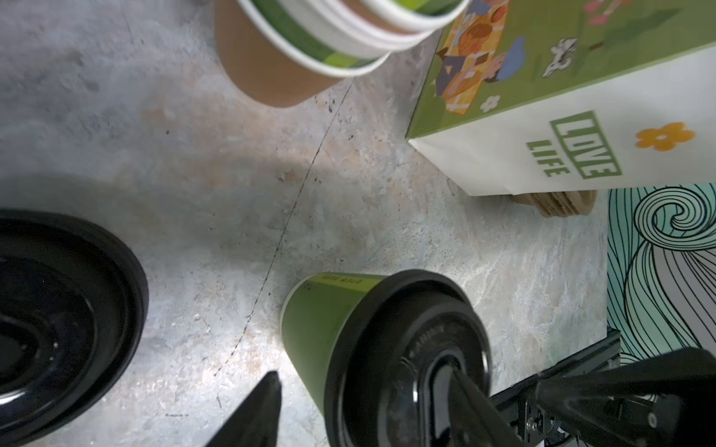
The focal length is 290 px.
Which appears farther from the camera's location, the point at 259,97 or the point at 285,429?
the point at 285,429

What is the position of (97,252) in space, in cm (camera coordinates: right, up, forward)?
(-11.3, -1.2, 12.7)

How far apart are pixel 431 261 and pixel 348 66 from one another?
0.678 feet

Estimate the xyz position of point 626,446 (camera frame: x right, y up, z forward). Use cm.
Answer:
(14.1, -10.9, 14.7)

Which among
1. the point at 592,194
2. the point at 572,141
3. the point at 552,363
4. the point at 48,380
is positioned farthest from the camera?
the point at 552,363

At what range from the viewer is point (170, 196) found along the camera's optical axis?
170mm

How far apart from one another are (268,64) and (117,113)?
0.09 m

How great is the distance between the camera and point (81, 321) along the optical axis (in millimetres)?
116

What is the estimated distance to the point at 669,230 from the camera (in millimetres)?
544

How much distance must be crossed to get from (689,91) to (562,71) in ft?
0.19

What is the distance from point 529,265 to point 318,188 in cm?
32.8

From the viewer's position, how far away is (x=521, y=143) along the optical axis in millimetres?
207

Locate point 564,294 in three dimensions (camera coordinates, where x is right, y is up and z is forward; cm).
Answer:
(33.2, -10.6, 45.2)

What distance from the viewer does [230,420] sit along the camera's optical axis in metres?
0.07

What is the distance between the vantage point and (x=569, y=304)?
1.523 feet

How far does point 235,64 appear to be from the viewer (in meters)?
0.16

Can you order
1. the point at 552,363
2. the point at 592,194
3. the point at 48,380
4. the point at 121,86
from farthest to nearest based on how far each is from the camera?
the point at 552,363, the point at 592,194, the point at 121,86, the point at 48,380

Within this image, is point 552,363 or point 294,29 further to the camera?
point 552,363

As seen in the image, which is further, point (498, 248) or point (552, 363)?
point (552, 363)

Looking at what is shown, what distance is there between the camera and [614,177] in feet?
0.68

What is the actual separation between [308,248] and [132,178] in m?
0.11

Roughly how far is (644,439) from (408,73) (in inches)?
11.37

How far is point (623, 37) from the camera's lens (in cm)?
14.7
